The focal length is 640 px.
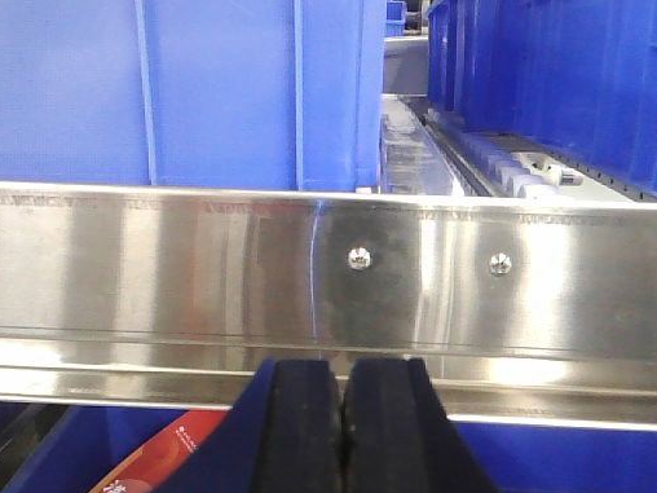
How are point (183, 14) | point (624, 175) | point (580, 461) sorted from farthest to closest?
point (580, 461) → point (624, 175) → point (183, 14)

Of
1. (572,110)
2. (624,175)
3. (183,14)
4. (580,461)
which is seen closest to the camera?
(183,14)

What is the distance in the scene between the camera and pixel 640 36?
37.9cm

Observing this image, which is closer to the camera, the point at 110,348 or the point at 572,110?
the point at 110,348

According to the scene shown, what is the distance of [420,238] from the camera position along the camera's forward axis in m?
0.264

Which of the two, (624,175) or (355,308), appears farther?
(624,175)

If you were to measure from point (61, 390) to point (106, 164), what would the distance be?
101 mm

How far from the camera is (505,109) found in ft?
2.334

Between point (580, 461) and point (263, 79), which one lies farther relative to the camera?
point (580, 461)

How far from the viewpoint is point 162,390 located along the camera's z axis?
11.17 inches

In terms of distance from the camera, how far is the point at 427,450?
0.278 ft

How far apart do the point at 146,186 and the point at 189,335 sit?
0.068 m

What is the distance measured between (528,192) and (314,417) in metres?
0.322

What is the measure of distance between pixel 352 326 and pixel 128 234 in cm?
10.2

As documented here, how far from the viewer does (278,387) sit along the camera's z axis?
0.333ft

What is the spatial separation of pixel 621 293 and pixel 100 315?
0.707 feet

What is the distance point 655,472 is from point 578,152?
1.746 ft

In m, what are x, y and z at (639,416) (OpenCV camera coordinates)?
(0.132, 0.072, 0.279)

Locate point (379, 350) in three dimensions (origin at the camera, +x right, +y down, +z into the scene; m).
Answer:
(0.021, 0.043, 0.272)

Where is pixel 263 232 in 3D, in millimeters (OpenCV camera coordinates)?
(-28, -6, 271)

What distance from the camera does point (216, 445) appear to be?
3.37 inches

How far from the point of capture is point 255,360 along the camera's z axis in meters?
0.278

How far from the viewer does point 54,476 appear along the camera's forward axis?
29.59 inches
